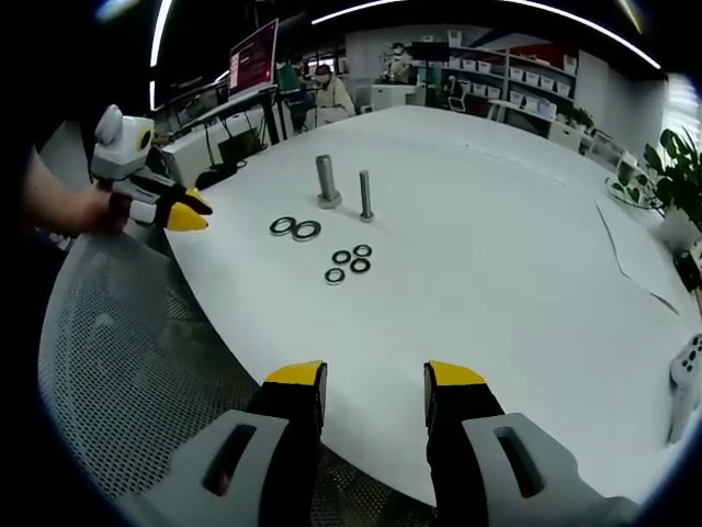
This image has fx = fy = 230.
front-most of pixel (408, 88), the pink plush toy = No pink plush toy visible
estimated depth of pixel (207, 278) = 8.9 in
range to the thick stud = 11.1 in
